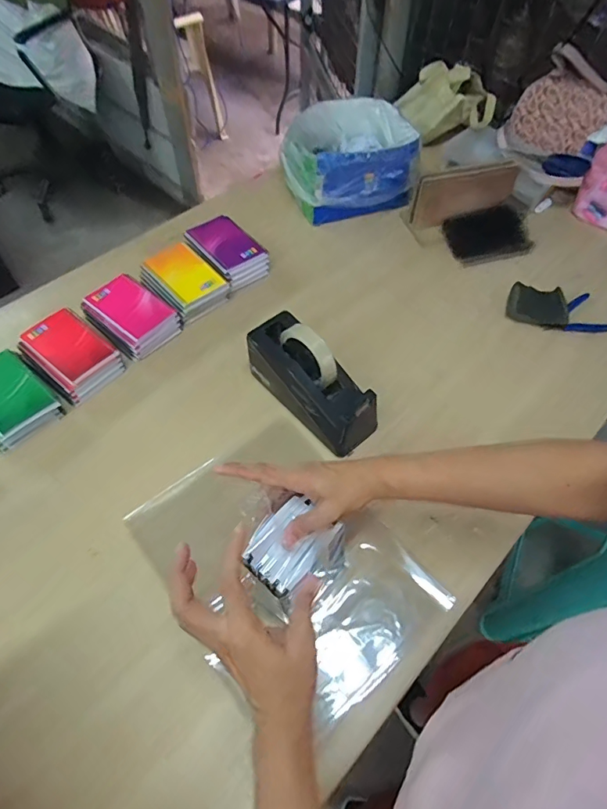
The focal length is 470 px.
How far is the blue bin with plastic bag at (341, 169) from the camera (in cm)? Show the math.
Opposite edges: (280, 160), (418, 160)
Physical size ≈ 27.4 cm
Size in pixels = 418 - 280 = 138 px
Distance = focal length * physical size / size in pixels = 470 * 27.4 / 138 = 93.3 cm
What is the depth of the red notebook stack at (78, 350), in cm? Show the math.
Opposite edges: (37, 323), (103, 387)
Physical size ≈ 13.8 cm
Size in pixels = sqrt((103 - 37)^2 + (387 - 323)^2) = 92 px
Distance = focal length * physical size / size in pixels = 470 * 13.8 / 92 = 70.5 cm
